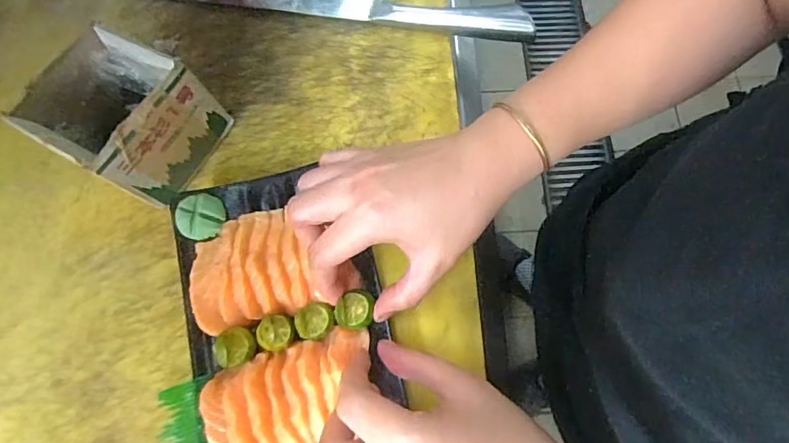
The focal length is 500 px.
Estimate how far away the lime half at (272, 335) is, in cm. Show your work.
Endpoints: (255, 333), (294, 333)
True span ≈ 2.5 cm
Span in the image = 294 - 255 = 39 px
Depth = focal length × true span / span in the image = 500 × 2.5 / 39 = 32.1 cm
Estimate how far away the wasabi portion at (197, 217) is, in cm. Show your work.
Endpoints: (173, 217), (227, 217)
True span ≈ 3.5 cm
Span in the image = 227 - 173 = 54 px
Depth = focal length × true span / span in the image = 500 × 3.5 / 54 = 32.4 cm
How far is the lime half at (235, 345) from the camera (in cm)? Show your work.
Endpoints: (213, 348), (257, 348)
True span ≈ 2.7 cm
Span in the image = 257 - 213 = 44 px
Depth = focal length × true span / span in the image = 500 × 2.7 / 44 = 30.7 cm
